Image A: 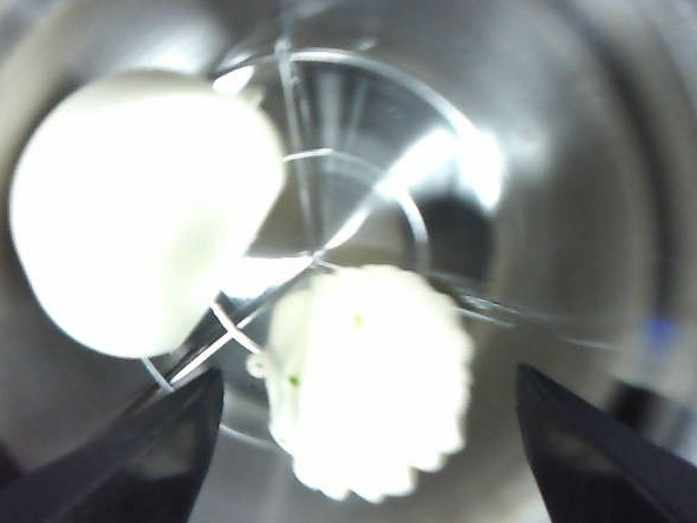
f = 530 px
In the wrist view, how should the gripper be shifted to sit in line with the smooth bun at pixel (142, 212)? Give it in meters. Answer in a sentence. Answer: That's 0.050 meters to the left and 0.040 meters up.
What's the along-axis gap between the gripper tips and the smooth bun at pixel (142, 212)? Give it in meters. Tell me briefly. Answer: The smooth bun at pixel (142, 212): 0.007 meters.
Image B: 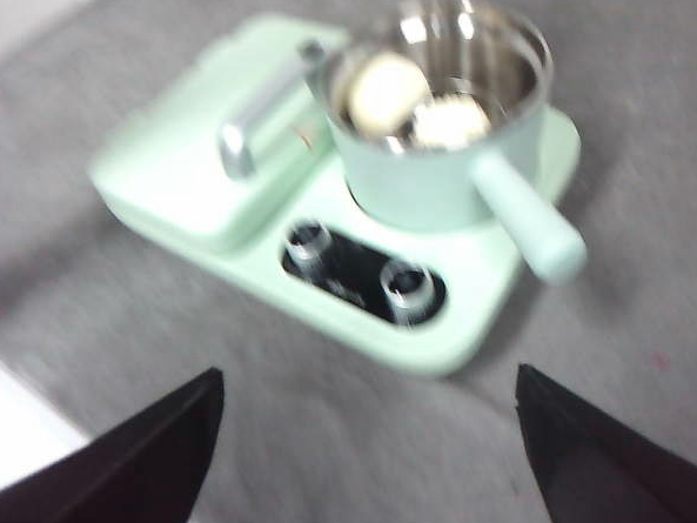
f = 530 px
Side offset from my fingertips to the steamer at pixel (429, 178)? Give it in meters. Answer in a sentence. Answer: That's 0.039 meters to the right.
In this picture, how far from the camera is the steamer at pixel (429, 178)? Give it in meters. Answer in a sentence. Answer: The steamer at pixel (429, 178) sits about 0.344 meters away.
